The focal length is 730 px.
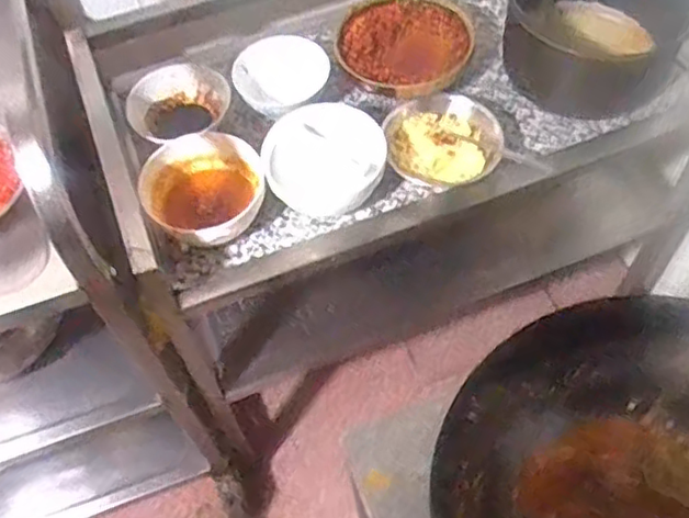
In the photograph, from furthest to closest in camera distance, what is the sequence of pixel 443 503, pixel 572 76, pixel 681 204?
1. pixel 681 204
2. pixel 572 76
3. pixel 443 503

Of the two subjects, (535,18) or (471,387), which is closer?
(471,387)

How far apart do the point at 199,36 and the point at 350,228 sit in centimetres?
40.7

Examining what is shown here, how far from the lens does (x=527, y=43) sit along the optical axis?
38.02 inches

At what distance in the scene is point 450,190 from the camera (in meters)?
0.899

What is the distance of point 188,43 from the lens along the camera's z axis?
1066 millimetres

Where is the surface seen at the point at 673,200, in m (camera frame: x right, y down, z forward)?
(0.511, -0.091, 1.131)

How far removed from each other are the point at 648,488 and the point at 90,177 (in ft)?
2.591

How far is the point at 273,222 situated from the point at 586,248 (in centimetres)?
56.3

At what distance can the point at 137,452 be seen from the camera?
3.919ft

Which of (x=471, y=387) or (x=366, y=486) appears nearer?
(x=471, y=387)

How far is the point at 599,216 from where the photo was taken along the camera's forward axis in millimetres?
1148

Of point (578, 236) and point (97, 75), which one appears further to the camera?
point (578, 236)

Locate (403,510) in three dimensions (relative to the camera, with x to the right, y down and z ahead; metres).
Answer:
(0.057, 0.246, 0.710)

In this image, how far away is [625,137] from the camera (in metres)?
0.968

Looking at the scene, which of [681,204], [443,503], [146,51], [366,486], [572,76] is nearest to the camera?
[443,503]

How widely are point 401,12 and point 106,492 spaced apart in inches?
35.25

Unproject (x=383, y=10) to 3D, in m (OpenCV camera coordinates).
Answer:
(0.055, -0.351, 1.027)

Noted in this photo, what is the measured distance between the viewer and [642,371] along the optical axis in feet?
2.241

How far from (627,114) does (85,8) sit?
75.0 cm

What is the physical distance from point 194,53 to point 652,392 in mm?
774

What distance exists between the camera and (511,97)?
973 millimetres

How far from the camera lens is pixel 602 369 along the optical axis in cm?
68.2
